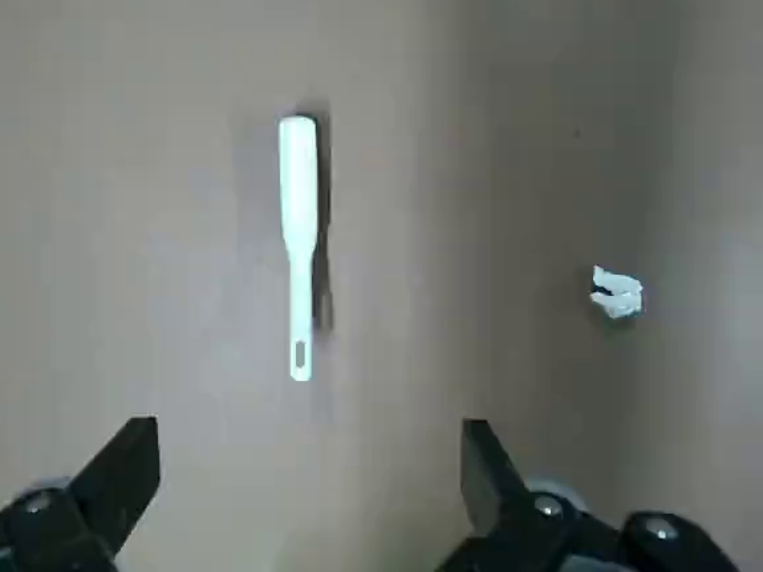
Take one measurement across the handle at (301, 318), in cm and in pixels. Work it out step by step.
Real size: about 13.8 cm
Edge pixels: (301, 263), (301, 380)
Apparent size = 380 - 263 = 117 px
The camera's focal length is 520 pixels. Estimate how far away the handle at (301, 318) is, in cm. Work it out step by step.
Depth = focal length * real size / apparent size = 520 * 13.8 / 117 = 61.3 cm
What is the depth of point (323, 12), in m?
0.559
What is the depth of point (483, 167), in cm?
58.0
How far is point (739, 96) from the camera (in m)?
0.560
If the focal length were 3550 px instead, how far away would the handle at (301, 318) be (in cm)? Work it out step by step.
Depth = focal length * real size / apparent size = 3550 * 13.8 / 117 = 418.7 cm
